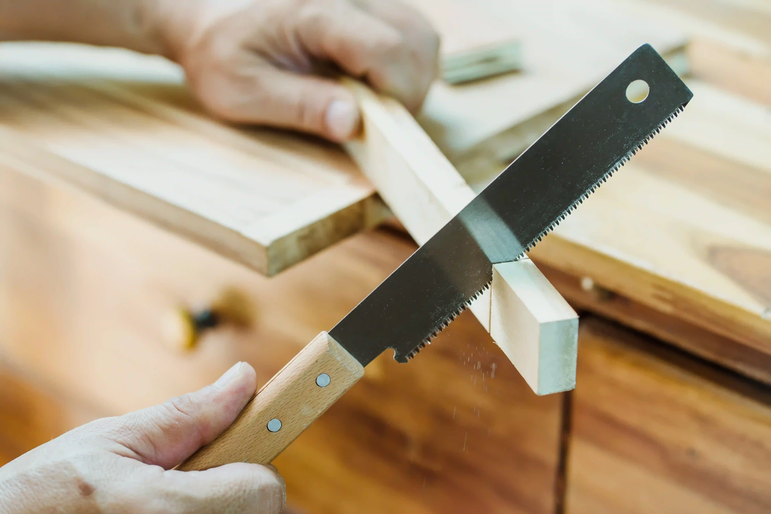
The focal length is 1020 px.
0.66 in of clearance, enough for the wooden batten being cut seen at (434, 207)? Answer: No.
Tell me the distance from the viewpoint to the japanese saw seen at (459, 257). Tell me briefly. Answer: Maybe 17.8 in.
I'd like to know the width of the japanese saw seen at (459, 257). Answer in a sentence. Answer: It's about 1.3 in across.
is the wooden saw handle seen at (283, 406) thinner than 0.6 in across Answer: No.
